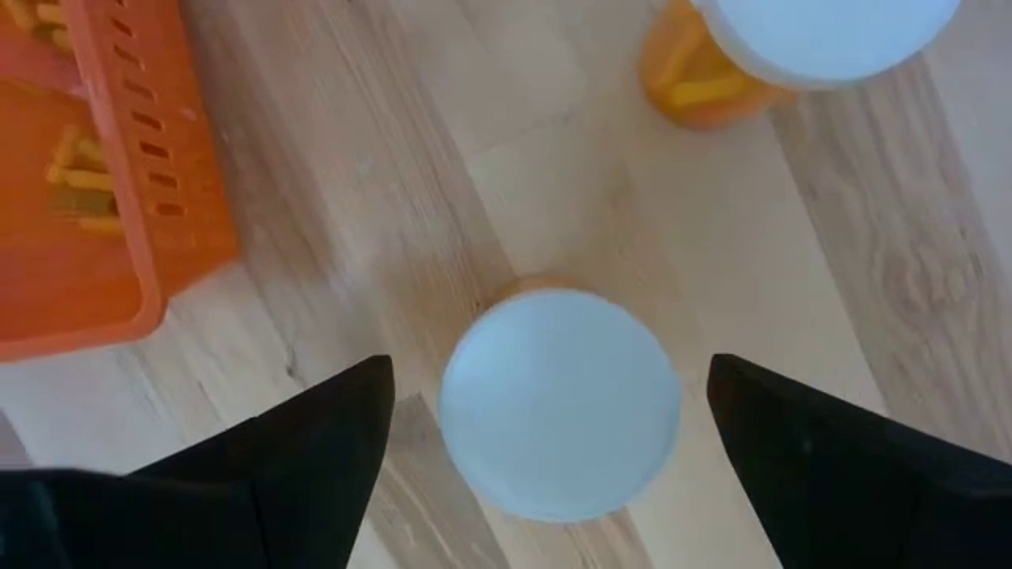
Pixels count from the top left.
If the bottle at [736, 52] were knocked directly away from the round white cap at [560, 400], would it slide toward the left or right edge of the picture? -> right
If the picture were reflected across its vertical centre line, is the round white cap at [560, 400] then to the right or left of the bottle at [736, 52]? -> right
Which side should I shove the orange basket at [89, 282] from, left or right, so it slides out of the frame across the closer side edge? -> right
